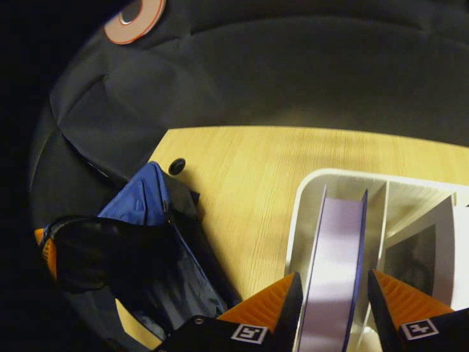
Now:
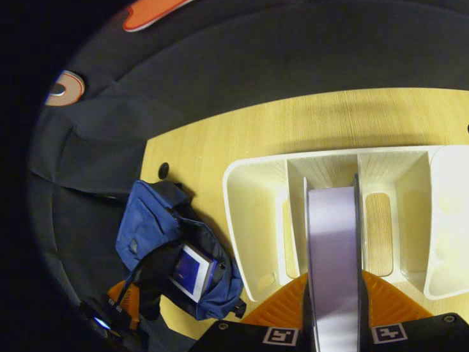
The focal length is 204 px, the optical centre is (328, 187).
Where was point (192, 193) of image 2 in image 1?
[206, 208]
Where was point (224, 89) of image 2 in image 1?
[292, 97]
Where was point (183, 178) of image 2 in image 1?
[200, 181]
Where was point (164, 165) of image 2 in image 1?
[179, 161]
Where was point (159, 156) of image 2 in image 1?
[176, 150]
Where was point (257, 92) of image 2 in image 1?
[321, 113]
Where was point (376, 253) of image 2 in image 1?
hidden
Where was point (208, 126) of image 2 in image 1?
[244, 136]
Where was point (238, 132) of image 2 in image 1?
[281, 151]
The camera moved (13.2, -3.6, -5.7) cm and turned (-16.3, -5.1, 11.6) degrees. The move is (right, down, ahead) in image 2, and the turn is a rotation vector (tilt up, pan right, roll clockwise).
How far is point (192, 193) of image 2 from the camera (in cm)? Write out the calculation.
In image 1: (206, 208)
Lens distortion: too large to triangulate
Estimated depth ~ 46.2 cm
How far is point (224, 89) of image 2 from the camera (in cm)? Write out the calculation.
In image 1: (292, 97)
Lens distortion: too large to triangulate
Estimated depth ~ 34.7 cm
